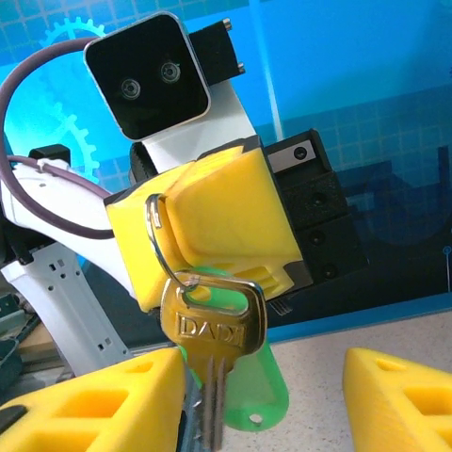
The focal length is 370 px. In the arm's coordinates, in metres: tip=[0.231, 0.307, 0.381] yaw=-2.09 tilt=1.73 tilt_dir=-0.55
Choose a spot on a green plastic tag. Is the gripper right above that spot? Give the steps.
Green plastic tag: at (257, 399)
Going straight down, the gripper lands at: (262, 366)
Offset right in the image ~ -0.003 m
Offset up in the image ~ -0.002 m
Image right, in the arm's axes = (cos(yaw), sin(yaw)) = (cos(-2.09), sin(-2.09)) = (-0.496, -0.868)
Image up, in the arm's axes = (-sin(yaw), cos(yaw)) = (0.868, -0.496)
Move = offset right * image right + offset up * image up = -0.003 * (-0.496, -0.868) + (-0.002) * (0.868, -0.496) = (0.000, 0.004) m
Target = tip + move = (0.231, 0.307) + (0.000, 0.004) = (0.231, 0.311) m
Distance to move = sqrt(0.000**2 + 0.004**2) = 0.004 m
Lined up (within 0.02 m)? 0.004 < 0.02, so yes
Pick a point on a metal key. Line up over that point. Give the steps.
Metal key: at (215, 336)
Going straight down, the gripper lands at: (262, 366)
Offset right in the image ~ -0.009 m
Offset up in the image ~ -0.007 m, after correcting for the viewing angle (in raw pixels, the point is above the landing spot)
Image right, in the arm's axes = (cos(yaw), sin(yaw)) = (cos(-2.09), sin(-2.09)) = (-0.496, -0.868)
Image up, in the arm's axes = (-sin(yaw), cos(yaw)) = (0.868, -0.496)
Move = offset right * image right + offset up * image up = -0.009 * (-0.496, -0.868) + (-0.007) * (0.868, -0.496) = (-0.002, 0.011) m
Target = tip + move = (0.231, 0.307) + (-0.002, 0.011) = (0.229, 0.318) m
Distance to move = sqrt((-0.002)**2 + 0.011**2) = 0.011 m
Lined up already (within 0.02 m)? 0.011 < 0.02, so yes
